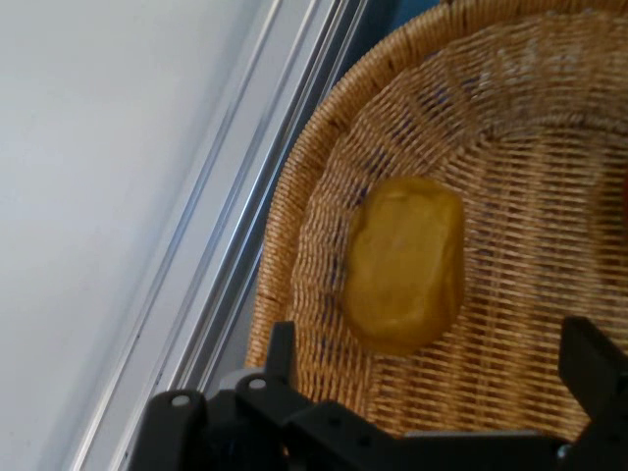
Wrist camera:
Looking at this photo, is the spot at [400, 98] or the spot at [38, 454] farther from where the picture was taken?
The spot at [38, 454]
Looking at this photo, is the spot at [338, 419] or the spot at [463, 106] farther from where the picture was taken?
The spot at [463, 106]
How much distance separates the camera from the spot at [354, 137]? [millimetres]
Roughly 329 mm
What distance is the spot at [517, 328] from the camera at? [millimetres]
Roughly 316 mm
Estimate the real-world distance between the spot at [517, 328] and the spot at [38, 454]. [millimetres]
Roughly 342 mm
What's the depth to the spot at [493, 329]? [millimetres]
Roughly 320 mm
